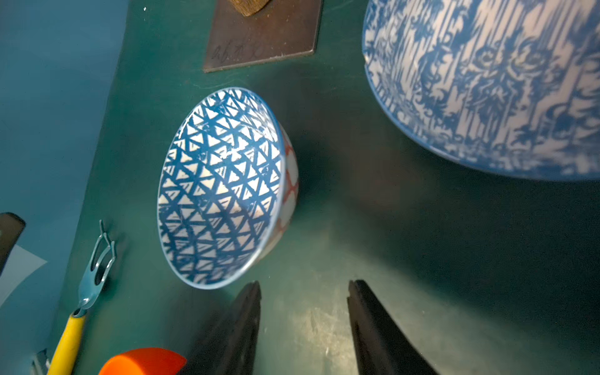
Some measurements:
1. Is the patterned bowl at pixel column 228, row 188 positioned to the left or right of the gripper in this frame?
left
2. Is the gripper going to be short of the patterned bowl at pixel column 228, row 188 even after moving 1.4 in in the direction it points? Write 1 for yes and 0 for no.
1
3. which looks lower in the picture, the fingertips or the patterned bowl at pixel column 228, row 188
the fingertips
